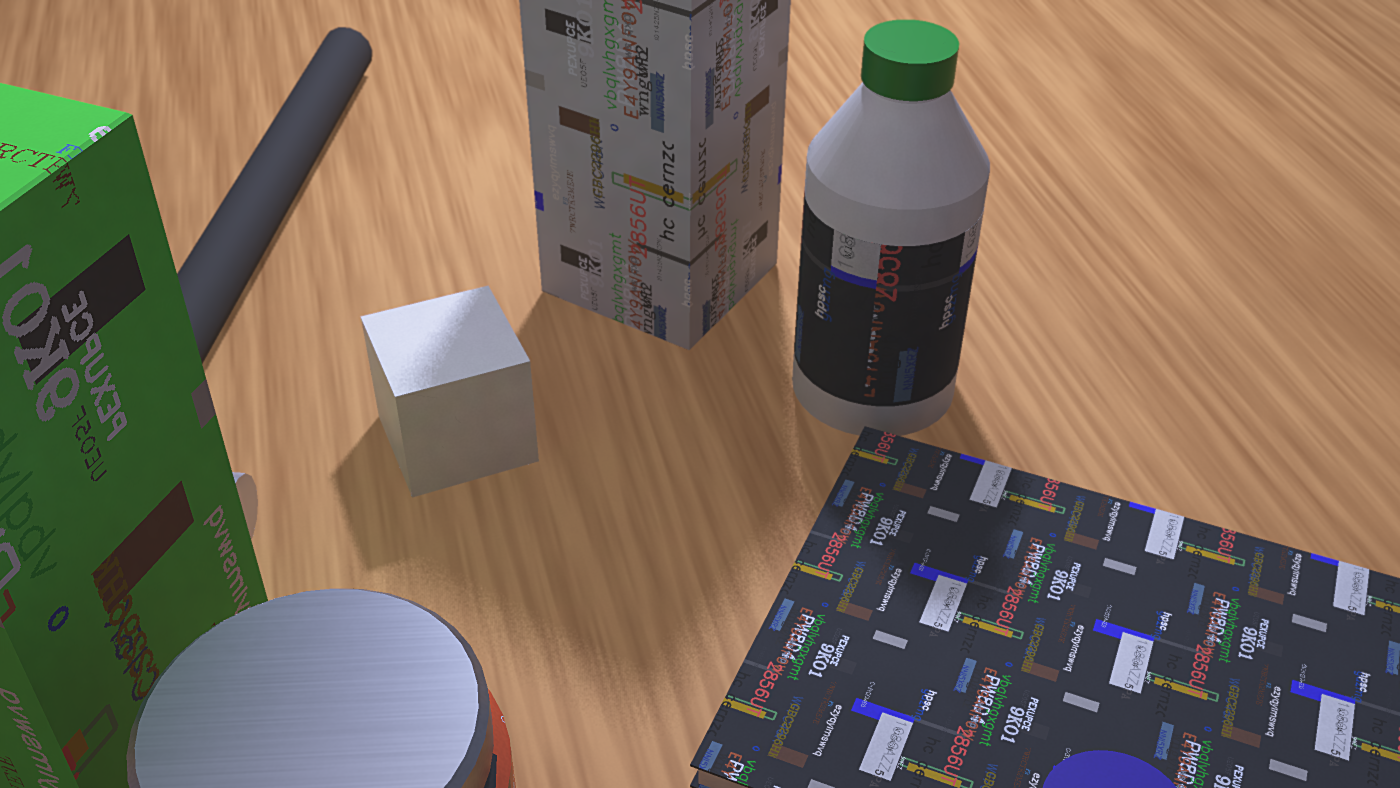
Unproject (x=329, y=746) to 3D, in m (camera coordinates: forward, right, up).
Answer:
(0.286, -0.073, -0.069)

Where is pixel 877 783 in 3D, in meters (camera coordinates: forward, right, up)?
(0.403, 0.049, -0.108)

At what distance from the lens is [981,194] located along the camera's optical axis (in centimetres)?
47.7

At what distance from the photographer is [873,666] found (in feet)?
1.423

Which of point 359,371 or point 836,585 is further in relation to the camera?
point 359,371

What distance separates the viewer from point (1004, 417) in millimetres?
536

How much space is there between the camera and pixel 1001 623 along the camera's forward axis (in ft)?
1.466

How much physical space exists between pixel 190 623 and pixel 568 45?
0.796ft

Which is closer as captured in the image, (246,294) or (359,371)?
(359,371)

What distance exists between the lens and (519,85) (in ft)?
2.367

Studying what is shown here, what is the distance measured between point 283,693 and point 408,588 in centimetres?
17.5

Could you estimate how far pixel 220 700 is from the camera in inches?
11.58

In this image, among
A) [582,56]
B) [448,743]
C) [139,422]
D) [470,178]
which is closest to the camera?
[448,743]

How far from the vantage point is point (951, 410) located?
53.9cm

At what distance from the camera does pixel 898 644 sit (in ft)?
1.444

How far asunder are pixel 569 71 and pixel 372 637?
0.267m

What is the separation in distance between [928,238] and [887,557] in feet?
0.342
